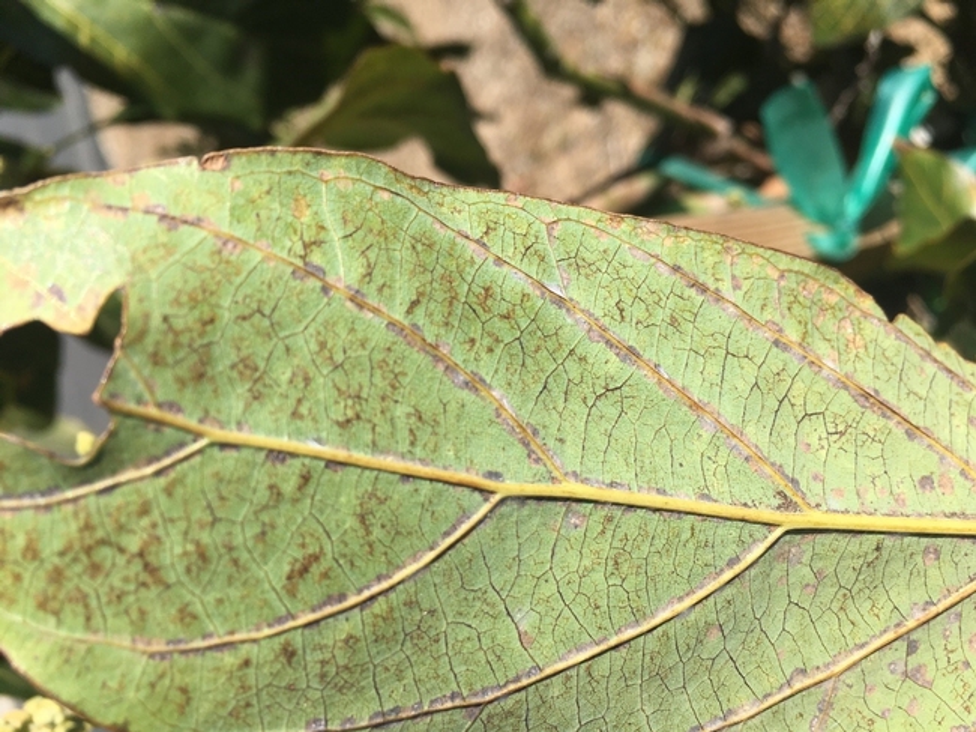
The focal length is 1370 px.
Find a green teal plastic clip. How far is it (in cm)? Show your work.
Location: (825, 160)
Endpoints: (801, 212), (915, 66)
Size in pixels = √((915 - 801)² + (212 - 66)²) = 185 px
Physical size ≈ 5.0 cm
Distance = focal length × physical size / size in pixels = 1370 × 5.0 / 185 = 37.0 cm
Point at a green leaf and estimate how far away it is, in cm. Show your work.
Location: (400, 113)
Endpoints: (326, 96), (473, 131)
Size in pixels = √((473 - 326)² + (131 - 96)²) = 151 px
Physical size ≈ 4.0 cm
Distance = focal length × physical size / size in pixels = 1370 × 4.0 / 151 = 36.3 cm
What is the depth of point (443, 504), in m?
0.250
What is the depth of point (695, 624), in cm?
25.7
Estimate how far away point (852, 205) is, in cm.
37.6
